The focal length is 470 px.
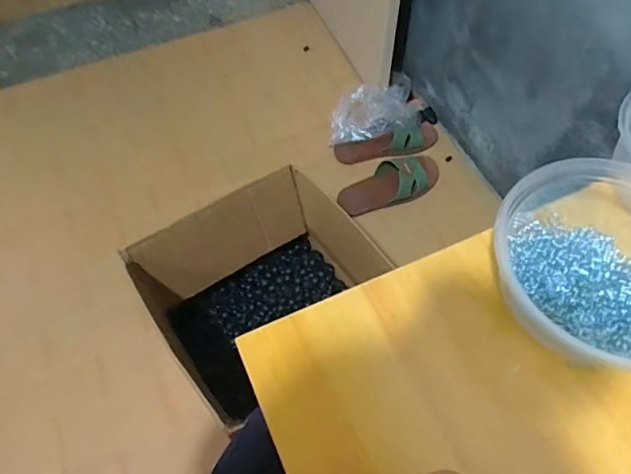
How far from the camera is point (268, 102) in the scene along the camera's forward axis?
1193 millimetres

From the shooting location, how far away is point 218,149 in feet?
3.716

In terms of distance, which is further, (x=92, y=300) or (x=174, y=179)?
(x=174, y=179)

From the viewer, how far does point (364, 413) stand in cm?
29.9

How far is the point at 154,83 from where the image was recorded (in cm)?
103.5

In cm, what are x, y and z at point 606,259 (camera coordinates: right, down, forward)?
(20.0, 1.6, 32.4)

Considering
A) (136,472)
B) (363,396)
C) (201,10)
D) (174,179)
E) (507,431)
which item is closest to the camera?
(507,431)

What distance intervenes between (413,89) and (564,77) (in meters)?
0.449

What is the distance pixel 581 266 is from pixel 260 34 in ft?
3.347

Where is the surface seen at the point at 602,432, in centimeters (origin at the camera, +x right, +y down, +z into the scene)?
(17.7, 12.0, 29.1)

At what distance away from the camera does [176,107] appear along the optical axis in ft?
3.495

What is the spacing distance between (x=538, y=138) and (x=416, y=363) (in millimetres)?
637

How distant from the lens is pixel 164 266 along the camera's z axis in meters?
0.686

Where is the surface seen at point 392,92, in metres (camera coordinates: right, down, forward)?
(0.175, -0.326, 1.066)

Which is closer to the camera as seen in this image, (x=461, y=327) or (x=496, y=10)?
(x=461, y=327)

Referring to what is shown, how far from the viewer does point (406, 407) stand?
0.304m

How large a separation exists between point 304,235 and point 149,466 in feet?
1.438

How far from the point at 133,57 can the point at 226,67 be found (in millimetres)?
207

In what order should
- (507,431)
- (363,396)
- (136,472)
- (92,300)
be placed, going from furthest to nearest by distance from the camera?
(92,300) → (136,472) → (363,396) → (507,431)

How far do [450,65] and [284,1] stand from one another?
0.591 m

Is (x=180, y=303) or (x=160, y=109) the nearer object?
(x=180, y=303)

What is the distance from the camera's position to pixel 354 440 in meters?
0.289

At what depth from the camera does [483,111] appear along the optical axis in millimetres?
927
